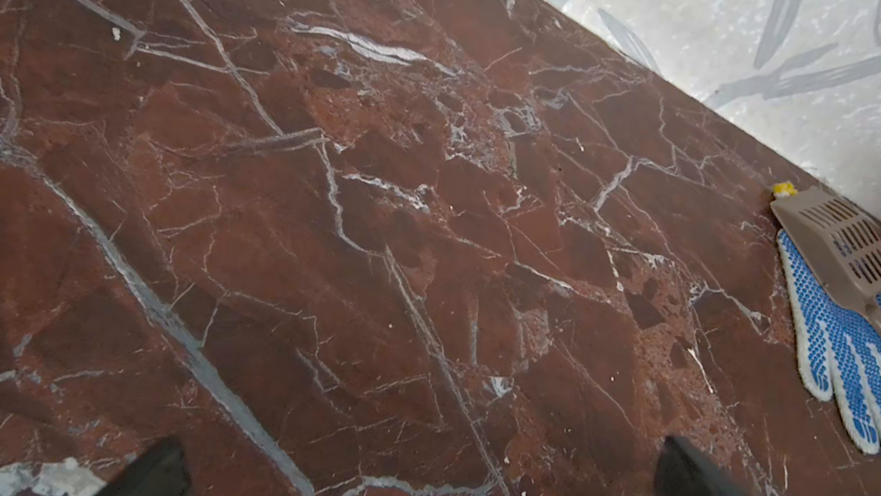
side-to-side offset of the blue-dotted glove located at <849, 364> from fingertips
A. right by 33.1 centimetres
B. left by 33.1 centimetres
A.
Give the along-axis distance from the fingertip plane to the blue-dotted glove located at <849, 364>.
A. 20.6 centimetres
B. 9.7 centimetres
A.
